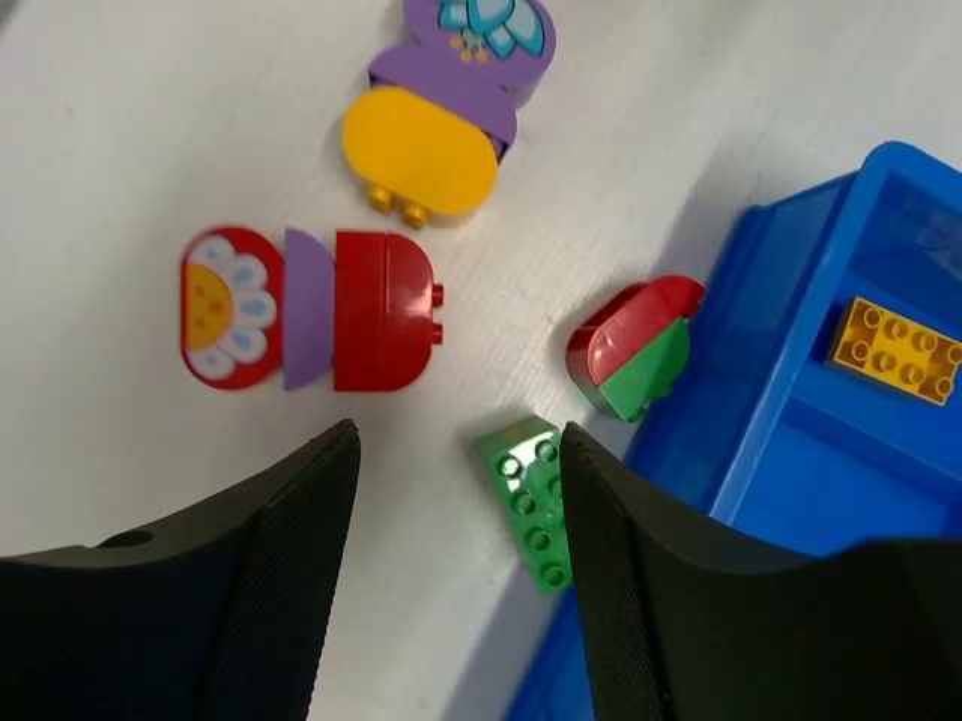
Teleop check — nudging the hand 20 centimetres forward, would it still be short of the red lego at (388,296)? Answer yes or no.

no

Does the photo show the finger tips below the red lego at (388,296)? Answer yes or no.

yes

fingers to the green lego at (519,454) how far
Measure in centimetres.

9.0 centimetres

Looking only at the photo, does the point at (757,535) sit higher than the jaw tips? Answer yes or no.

no

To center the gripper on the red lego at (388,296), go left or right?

left

